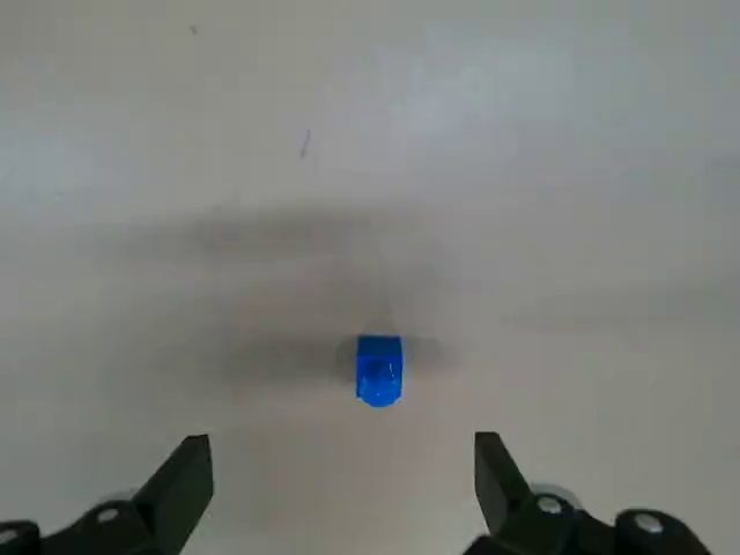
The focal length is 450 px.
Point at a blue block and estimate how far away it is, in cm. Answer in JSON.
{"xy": [378, 352], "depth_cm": 29.9}
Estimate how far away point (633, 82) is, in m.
0.282
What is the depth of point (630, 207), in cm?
30.1
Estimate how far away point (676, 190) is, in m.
0.298
